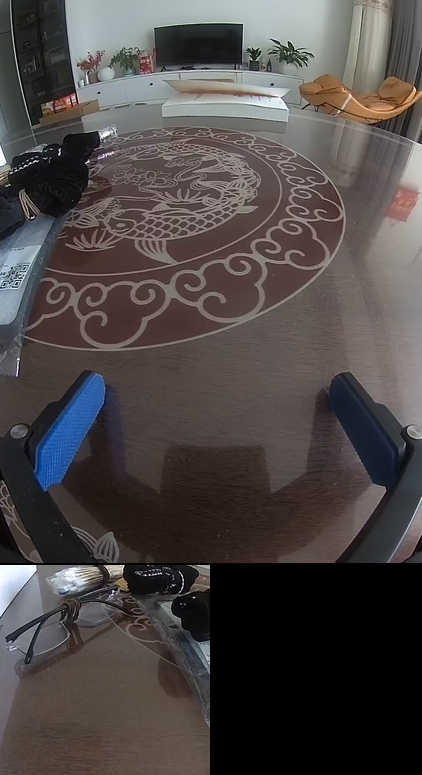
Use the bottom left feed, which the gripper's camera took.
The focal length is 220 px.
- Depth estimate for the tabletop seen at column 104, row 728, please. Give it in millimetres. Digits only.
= 135
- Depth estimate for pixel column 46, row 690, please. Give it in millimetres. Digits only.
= 158
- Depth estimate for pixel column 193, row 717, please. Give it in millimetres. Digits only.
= 143
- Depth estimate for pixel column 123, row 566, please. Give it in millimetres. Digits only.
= 311
